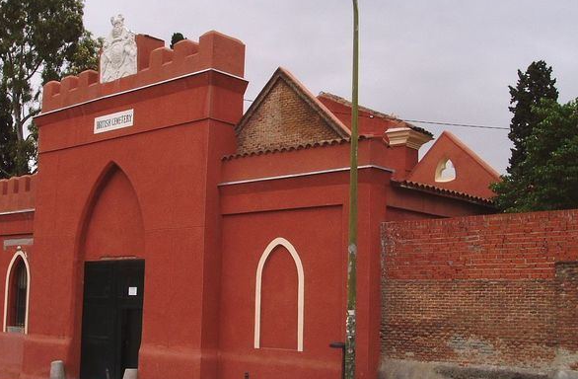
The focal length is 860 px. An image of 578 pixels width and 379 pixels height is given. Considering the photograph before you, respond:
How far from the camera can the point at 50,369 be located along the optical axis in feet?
68.0

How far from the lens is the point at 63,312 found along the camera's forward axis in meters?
21.0

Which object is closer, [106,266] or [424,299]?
[424,299]

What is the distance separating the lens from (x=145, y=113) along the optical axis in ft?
64.3

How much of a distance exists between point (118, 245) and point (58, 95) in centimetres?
474

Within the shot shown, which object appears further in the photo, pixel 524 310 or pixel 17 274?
pixel 17 274

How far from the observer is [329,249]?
1622 cm

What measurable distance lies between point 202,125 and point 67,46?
1961 centimetres

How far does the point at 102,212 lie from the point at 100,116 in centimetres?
236

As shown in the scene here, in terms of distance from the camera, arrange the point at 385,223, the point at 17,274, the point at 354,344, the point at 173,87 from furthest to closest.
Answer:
the point at 17,274 → the point at 173,87 → the point at 385,223 → the point at 354,344

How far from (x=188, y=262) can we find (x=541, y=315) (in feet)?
24.8

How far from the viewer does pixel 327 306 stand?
16086mm

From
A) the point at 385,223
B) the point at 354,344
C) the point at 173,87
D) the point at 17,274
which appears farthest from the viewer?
the point at 17,274

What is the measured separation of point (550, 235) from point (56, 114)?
1369 centimetres

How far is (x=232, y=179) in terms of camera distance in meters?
18.0

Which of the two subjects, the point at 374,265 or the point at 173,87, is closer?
the point at 374,265

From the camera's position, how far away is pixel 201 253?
17762 millimetres

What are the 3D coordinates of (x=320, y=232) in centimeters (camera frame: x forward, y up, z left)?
(1644, -82, -59)

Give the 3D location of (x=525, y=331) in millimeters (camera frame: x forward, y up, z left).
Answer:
(13643, -2232, -3725)

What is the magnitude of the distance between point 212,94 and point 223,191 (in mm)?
2092

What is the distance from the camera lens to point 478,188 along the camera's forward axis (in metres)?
21.7

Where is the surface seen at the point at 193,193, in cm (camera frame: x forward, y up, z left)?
(1812, -9, 202)

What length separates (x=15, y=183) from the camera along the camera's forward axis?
24382 mm
